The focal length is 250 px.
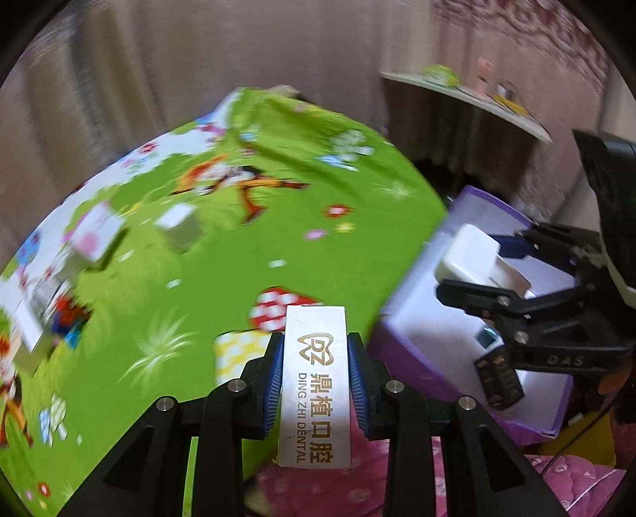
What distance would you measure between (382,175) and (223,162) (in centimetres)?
29.5

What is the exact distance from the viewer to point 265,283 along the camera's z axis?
238 millimetres

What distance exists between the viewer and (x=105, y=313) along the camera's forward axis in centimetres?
21.9

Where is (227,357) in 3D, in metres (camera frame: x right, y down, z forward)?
(-0.075, 0.071, 0.193)

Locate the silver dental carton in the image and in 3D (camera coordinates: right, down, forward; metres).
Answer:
[315,381], at (0.001, 0.047, 0.100)

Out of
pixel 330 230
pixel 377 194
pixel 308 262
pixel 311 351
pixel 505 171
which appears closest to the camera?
pixel 311 351

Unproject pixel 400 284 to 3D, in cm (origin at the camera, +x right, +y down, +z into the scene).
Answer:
(8.2, 1.0, 22.2)

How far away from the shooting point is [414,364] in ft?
0.59

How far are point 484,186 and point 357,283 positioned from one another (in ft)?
5.36

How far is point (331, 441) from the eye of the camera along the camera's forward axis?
86 mm

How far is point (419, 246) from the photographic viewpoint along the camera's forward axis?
0.835ft

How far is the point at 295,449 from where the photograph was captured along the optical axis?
84 mm

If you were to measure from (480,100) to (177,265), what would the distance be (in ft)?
3.38

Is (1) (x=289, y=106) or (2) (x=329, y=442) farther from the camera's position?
(1) (x=289, y=106)

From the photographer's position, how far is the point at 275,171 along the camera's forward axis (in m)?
0.38

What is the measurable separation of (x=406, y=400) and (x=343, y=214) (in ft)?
0.83

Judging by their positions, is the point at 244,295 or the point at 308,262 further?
the point at 308,262

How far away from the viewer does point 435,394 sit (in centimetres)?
17.4
